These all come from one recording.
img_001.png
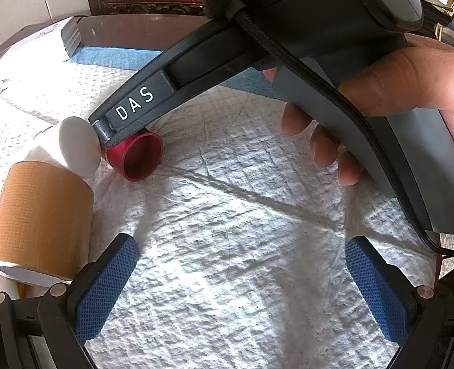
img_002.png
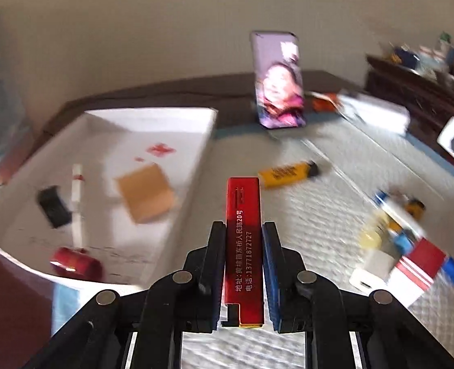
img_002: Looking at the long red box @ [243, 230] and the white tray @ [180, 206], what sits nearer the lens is the long red box.
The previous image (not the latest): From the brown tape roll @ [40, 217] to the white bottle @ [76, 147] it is four centimetres.
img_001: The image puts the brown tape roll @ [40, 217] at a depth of eight centimetres.
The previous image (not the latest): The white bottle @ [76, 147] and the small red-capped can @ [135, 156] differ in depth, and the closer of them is the white bottle.
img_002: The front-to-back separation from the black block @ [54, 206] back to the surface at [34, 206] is four centimetres.
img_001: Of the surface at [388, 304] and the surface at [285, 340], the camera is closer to the surface at [388, 304].
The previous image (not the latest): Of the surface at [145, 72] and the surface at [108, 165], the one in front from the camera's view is the surface at [145, 72].
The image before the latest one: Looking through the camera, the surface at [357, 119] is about six centimetres away.
